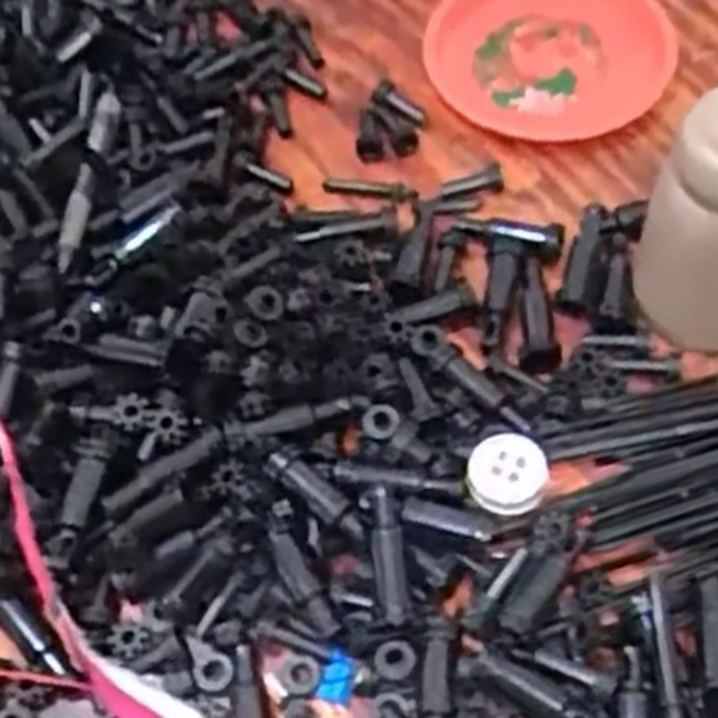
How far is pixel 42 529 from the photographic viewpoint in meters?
0.569

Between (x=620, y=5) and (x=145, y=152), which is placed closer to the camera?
(x=145, y=152)

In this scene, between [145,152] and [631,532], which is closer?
[631,532]

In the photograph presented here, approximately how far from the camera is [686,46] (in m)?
0.764

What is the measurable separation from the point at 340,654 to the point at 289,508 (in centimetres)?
7.8

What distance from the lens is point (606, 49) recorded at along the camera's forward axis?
0.787m

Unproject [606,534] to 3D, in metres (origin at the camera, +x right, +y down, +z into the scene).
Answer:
(0.125, 0.088, 0.561)

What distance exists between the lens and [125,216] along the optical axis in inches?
26.19

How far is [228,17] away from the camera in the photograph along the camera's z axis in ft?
2.666

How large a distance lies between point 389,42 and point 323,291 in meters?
0.254

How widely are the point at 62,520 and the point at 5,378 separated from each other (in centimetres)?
9.1

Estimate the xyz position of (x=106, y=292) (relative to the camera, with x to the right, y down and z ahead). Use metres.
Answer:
(-0.139, -0.036, 0.647)

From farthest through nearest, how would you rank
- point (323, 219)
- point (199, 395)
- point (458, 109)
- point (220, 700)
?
point (458, 109)
point (323, 219)
point (199, 395)
point (220, 700)

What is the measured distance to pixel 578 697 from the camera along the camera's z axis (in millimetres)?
510

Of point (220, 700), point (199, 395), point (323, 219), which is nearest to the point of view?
point (220, 700)

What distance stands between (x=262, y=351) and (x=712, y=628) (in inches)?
10.55

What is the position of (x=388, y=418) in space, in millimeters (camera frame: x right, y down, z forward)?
(15, 32, 599)

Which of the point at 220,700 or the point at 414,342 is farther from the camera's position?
the point at 414,342

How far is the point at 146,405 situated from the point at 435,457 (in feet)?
0.497

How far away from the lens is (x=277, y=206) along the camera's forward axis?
71.3 cm

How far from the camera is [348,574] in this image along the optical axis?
0.564 m

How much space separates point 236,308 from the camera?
2.025 feet

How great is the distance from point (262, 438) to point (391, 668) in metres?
0.134
